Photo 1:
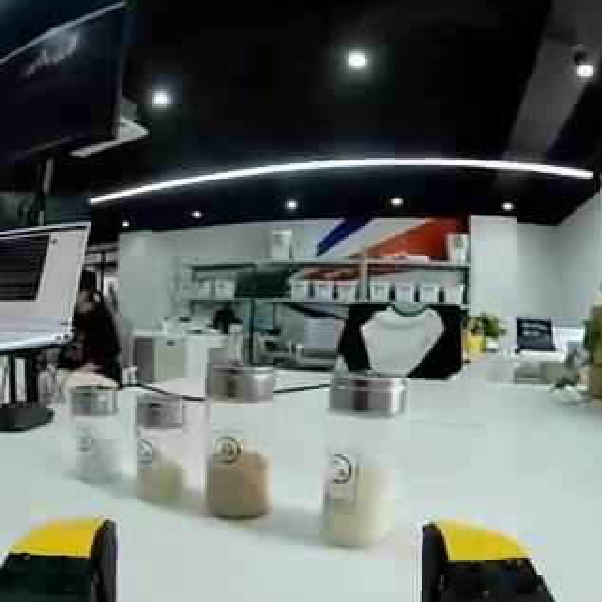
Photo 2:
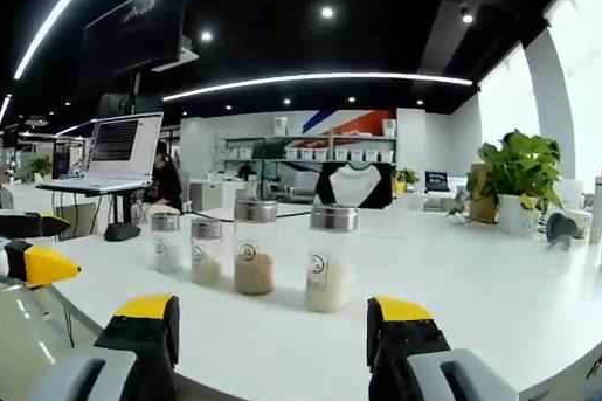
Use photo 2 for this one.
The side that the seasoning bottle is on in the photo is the left.
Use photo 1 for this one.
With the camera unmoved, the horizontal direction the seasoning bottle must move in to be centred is right.
